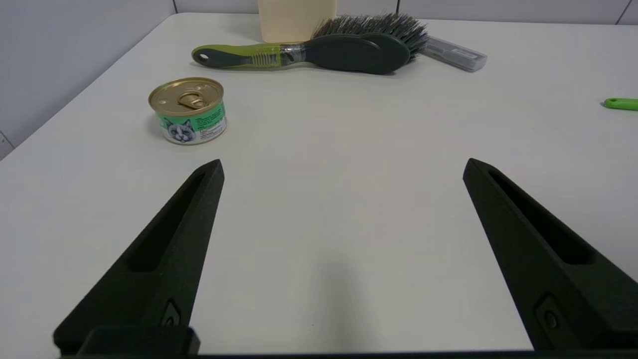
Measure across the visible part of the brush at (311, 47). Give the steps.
Real size: about 30.3 cm
Edge pixels: (191, 54), (426, 41)
Size in the image = sqrt((426 - 191)^2 + (54 - 41)^2) = 235 px
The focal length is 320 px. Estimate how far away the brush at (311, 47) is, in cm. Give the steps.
Distance = focal length * real size / size in the image = 320 * 30.3 / 235 = 41.3 cm
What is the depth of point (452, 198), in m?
0.255
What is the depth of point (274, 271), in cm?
20.4
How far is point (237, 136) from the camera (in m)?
0.313
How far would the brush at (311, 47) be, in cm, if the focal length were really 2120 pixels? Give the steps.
Distance = focal length * real size / size in the image = 2120 * 30.3 / 235 = 273.3 cm
